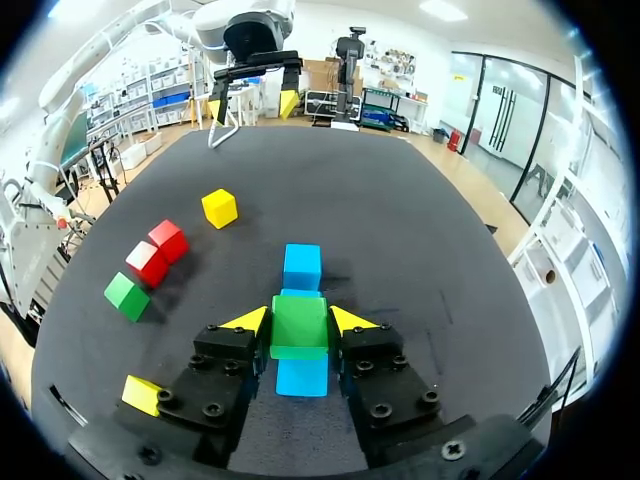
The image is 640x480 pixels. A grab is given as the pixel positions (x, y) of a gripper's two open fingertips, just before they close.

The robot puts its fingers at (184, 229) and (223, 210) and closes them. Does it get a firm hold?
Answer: No

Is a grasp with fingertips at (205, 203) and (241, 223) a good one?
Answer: Yes

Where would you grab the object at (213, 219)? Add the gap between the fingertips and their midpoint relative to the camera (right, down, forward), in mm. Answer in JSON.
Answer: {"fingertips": [[201, 223], [239, 204]], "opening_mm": 55, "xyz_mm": [-103, -23, 242]}

